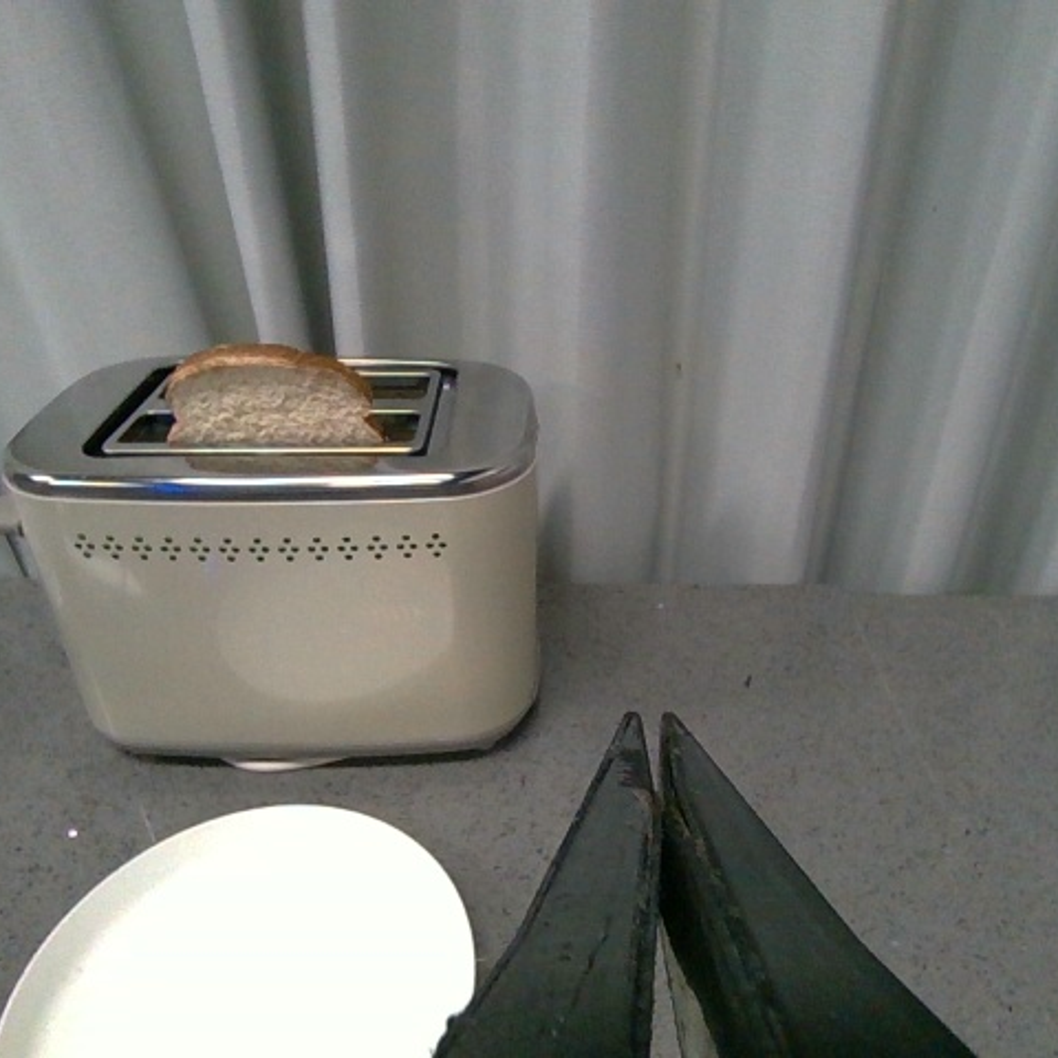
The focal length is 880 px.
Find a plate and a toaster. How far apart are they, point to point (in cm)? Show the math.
Plate: pixel (292, 926), depth ~ 39.6 cm
Toaster: pixel (272, 607), depth ~ 41.7 cm
Offset across the image ~ 14.4 cm
Depth offset = 41.7 - 39.6 = 2.1 cm
Distance = sqrt(offset across the image**2 + depth offset**2) = sqrt(14.4**2 + 2.1**2) = 14.6 cm
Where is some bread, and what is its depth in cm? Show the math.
Pixel: (232, 395)
Edge pixels: (166, 395), (371, 395)
Span in pixels = 371 - 166 = 205 px
Real span ~ 9.3 cm
Depth = focal length * real span / span in pixels = 880 * 9.3 / 205 = 39.9 cm
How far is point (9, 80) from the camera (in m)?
0.464
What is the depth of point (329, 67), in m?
0.489
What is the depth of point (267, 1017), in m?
0.359
